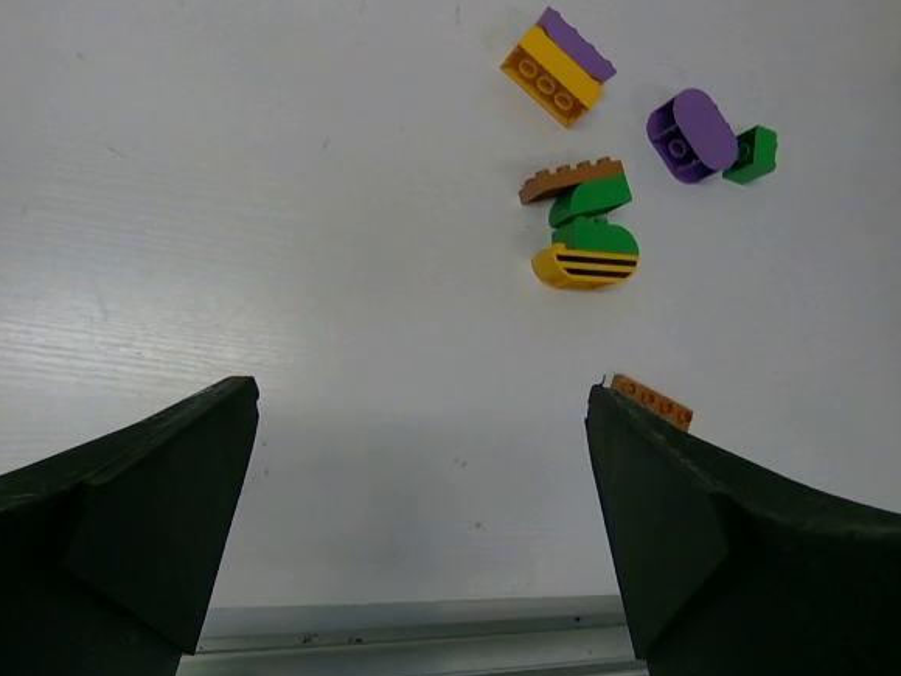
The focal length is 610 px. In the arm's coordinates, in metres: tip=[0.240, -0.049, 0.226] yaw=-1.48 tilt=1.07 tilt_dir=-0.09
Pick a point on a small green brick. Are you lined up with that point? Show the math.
Small green brick: at (751, 153)
Spot straight below the gripper: (314, 409)
Error right in the image ≈ 0.300 m
Error up in the image ≈ 0.189 m
Image right, in the arm's axes = (cos(yaw), sin(yaw)) = (cos(-1.48), sin(-1.48)) = (0.091, -0.996)
Image up, in the arm's axes = (-sin(yaw), cos(yaw)) = (0.996, 0.091)
Move = error right × image right + error up × image up = 0.300 × (0.091, -0.996) + 0.189 × (0.996, 0.091) = (0.216, -0.282) m
Target = tip + move = (0.240, -0.049) + (0.216, -0.282) = (0.456, -0.331) m
Length of the move = √(0.216² + (-0.282)²) = 0.355 m
Lined up (within 0.02 m)? 0.355 ≥ 0.02, so no
